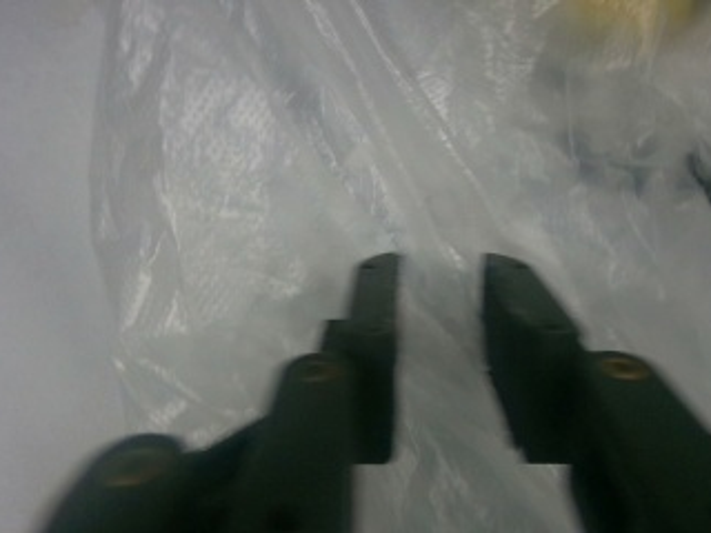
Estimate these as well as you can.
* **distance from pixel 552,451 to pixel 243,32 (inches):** 4.1
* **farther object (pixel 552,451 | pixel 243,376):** pixel 243,376
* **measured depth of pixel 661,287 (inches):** 3.8
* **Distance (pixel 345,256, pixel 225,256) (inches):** 1.0
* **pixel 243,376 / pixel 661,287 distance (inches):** 3.5
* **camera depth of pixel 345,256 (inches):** 4.1
